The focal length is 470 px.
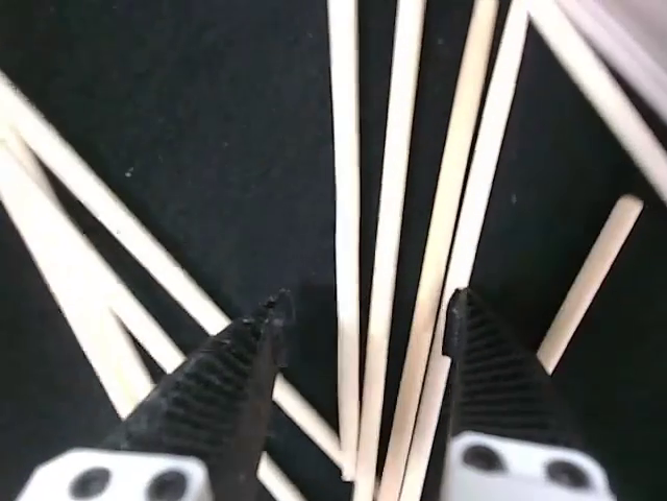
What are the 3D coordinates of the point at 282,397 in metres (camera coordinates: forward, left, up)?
(0.133, 0.012, -0.043)

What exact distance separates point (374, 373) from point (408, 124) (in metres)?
0.067

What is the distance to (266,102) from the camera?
0.113 m

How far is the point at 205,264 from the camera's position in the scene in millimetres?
123

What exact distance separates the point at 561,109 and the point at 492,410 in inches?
2.84

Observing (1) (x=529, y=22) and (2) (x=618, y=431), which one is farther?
(2) (x=618, y=431)

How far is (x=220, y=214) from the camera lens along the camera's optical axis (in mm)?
119

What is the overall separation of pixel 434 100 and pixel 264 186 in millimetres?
46

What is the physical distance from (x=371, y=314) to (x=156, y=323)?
0.058 m

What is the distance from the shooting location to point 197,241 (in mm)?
121

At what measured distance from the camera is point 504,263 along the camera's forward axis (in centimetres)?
12.3

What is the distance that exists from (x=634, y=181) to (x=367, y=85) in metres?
0.070

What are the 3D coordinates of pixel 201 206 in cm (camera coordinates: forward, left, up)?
(11.9, 3.2, 1.0)

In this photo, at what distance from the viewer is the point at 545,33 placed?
0.108 meters

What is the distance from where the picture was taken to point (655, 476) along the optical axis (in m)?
0.142

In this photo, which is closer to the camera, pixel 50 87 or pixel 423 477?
pixel 50 87

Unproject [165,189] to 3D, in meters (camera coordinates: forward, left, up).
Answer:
(0.118, 0.040, 0.014)

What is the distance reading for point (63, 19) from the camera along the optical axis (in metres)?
0.108

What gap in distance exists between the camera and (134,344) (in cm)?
13.0

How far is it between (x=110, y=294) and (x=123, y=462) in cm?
5.9
